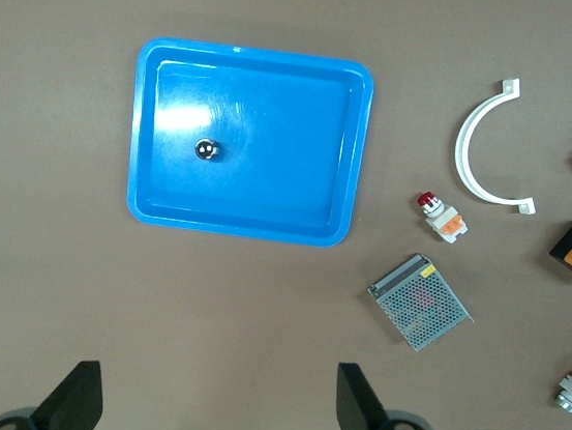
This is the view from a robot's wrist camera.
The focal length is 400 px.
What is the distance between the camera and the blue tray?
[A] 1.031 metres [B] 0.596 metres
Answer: B
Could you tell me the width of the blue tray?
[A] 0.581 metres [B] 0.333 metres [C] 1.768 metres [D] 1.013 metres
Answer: B
